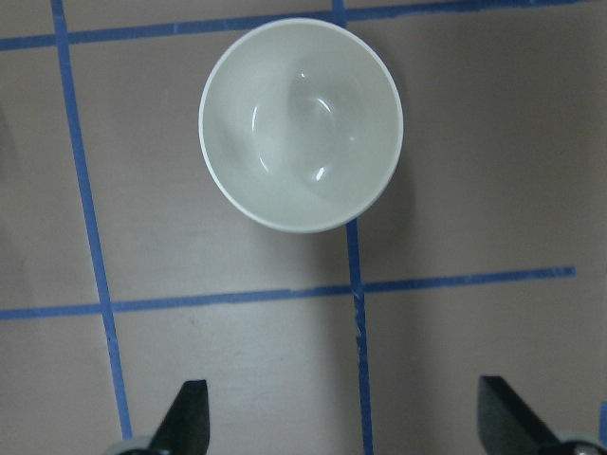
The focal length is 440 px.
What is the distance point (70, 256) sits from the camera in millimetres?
408

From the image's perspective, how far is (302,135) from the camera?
0.39m

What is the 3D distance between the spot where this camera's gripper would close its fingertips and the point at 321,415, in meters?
0.30

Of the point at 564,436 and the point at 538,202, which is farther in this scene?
the point at 564,436

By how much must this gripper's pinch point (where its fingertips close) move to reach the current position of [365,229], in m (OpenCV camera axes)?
(0.043, -0.057, 0.247)

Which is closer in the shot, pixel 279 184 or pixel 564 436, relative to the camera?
pixel 279 184

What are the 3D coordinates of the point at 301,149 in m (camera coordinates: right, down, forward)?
(-0.004, -0.071, 0.391)

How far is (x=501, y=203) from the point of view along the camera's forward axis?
15.83 inches

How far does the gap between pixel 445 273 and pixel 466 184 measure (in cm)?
8.5

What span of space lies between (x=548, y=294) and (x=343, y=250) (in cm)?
20.0

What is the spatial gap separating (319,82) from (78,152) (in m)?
0.22

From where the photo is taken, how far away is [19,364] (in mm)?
426

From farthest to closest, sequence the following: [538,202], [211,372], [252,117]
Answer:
[211,372] > [538,202] > [252,117]

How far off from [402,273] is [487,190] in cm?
10.8

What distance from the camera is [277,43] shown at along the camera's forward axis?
32.9cm

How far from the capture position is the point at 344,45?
0.32 meters

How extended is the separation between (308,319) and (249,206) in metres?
0.14

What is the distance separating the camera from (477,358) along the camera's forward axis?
428 mm

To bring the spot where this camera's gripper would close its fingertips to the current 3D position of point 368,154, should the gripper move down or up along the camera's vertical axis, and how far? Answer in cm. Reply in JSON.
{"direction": "up", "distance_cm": 12.0}

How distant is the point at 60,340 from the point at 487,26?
485mm

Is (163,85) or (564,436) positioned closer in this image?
(163,85)

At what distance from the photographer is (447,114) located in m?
0.39

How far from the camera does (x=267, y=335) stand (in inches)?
16.64

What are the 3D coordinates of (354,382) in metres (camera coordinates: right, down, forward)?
(0.047, 0.150, 0.432)

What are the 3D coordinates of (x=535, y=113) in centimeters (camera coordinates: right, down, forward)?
(20.3, -10.3, 38.8)

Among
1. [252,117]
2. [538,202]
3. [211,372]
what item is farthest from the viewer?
[211,372]

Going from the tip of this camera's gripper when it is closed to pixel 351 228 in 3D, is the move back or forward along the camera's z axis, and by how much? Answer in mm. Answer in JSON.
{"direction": "forward", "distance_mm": 247}
